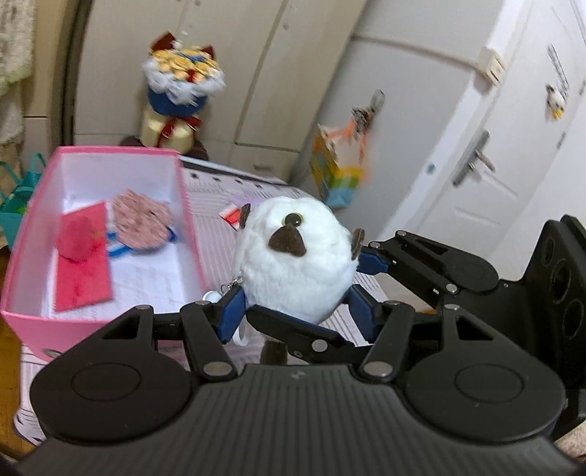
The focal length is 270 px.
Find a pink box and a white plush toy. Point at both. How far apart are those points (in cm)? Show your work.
Pink box: pixel (154, 268), depth: about 34.1 cm
White plush toy: pixel (297, 260), depth: about 13.6 cm
Offset in the image plane: about 20.3 cm
Depth offset = 34.1 - 13.6 = 20.5 cm
Total distance = sqrt(offset in the image plane^2 + depth offset^2) = sqrt(20.3^2 + 20.5^2) = 28.9 cm
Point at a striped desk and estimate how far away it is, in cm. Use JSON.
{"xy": [209, 190], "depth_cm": 54.2}
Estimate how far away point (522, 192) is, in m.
1.015
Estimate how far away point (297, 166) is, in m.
1.375
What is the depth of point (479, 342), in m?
0.061
